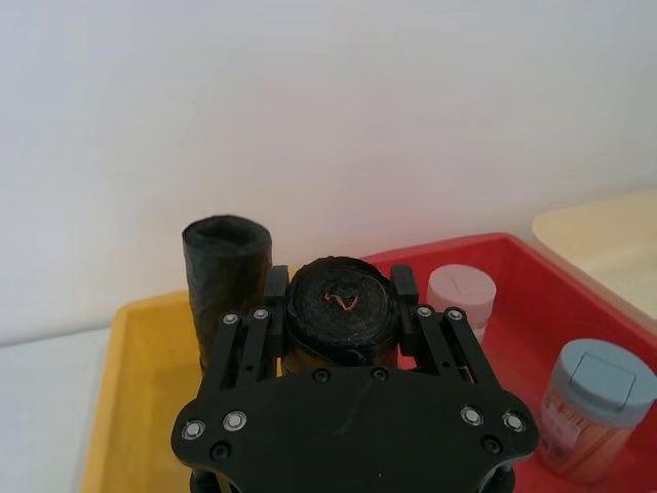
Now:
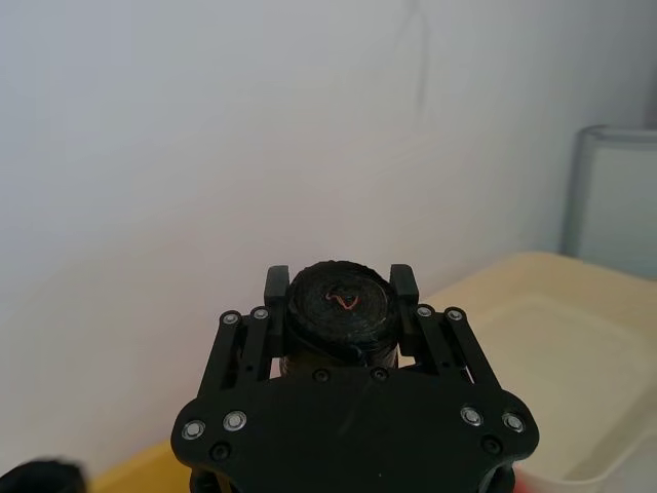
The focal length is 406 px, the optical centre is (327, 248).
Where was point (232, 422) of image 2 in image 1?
on the gripper
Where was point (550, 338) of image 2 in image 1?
out of view
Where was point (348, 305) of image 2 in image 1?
moved
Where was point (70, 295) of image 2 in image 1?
[268, 104]
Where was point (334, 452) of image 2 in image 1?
on the gripper
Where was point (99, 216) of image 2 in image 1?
[307, 25]
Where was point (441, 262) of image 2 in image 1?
[629, 178]
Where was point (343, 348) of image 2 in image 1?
moved
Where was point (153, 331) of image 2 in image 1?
[329, 165]
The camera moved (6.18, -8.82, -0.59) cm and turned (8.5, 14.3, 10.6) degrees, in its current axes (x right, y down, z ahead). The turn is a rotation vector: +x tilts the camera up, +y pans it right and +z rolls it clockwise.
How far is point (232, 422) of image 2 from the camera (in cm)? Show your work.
Same point in image 1: it moves with the camera, so can't triangulate
Depth by eye ≈ 11.5 cm
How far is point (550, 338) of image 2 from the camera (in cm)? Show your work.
Same point in image 1: out of view, so can't triangulate
Depth by eye ≈ 57.8 cm
